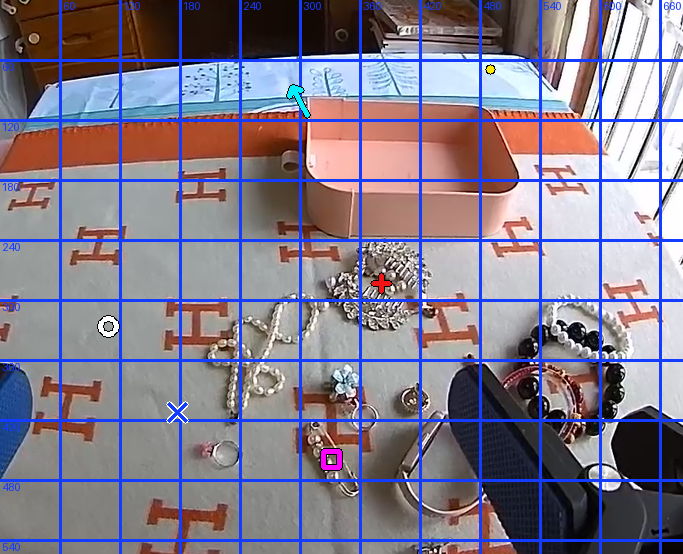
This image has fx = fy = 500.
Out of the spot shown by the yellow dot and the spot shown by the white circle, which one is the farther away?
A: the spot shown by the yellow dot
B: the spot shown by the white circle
A
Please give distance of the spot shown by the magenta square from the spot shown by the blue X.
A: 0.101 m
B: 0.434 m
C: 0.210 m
A
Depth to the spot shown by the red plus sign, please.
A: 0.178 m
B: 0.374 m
B
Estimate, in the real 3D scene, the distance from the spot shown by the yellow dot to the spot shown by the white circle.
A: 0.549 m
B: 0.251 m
A
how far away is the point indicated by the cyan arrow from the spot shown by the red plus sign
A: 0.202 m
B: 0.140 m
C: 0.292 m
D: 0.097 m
C
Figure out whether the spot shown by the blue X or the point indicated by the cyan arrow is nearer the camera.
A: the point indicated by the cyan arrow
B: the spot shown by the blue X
B
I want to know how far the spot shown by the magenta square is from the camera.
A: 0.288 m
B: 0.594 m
A
